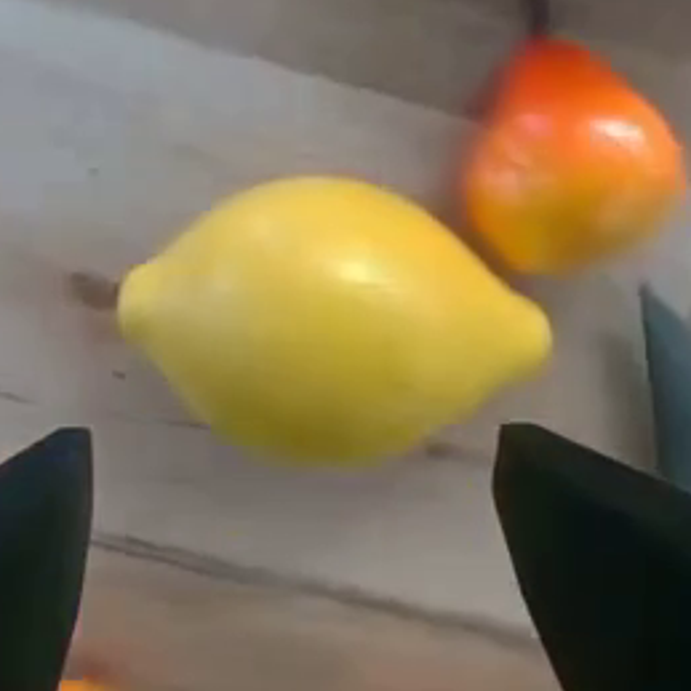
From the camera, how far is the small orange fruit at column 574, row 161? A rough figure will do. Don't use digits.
one hundred twenty-four millimetres
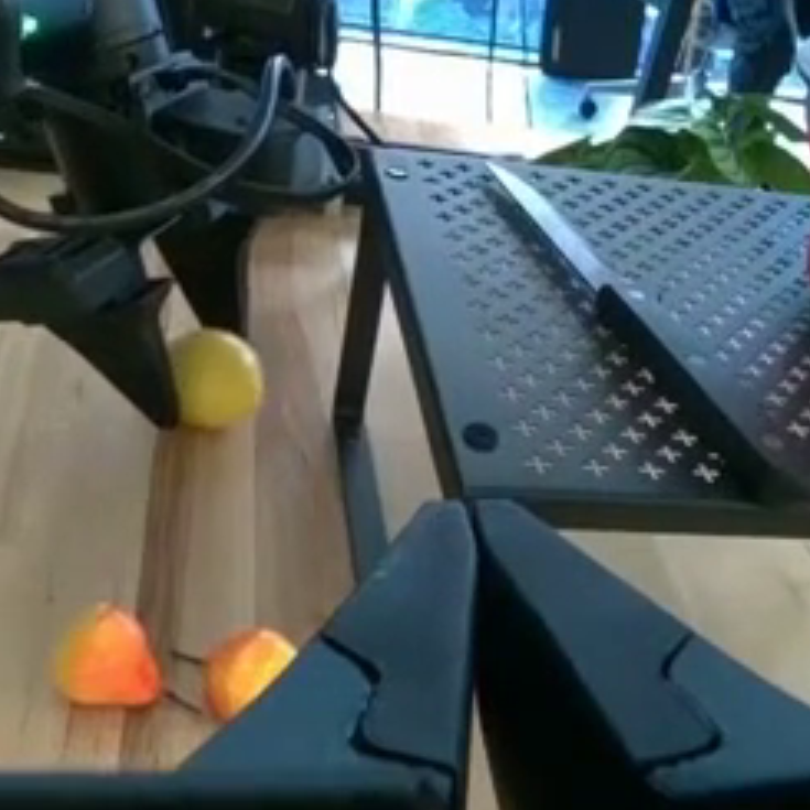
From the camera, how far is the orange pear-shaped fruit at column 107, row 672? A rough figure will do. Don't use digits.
three hundred forty-seven millimetres
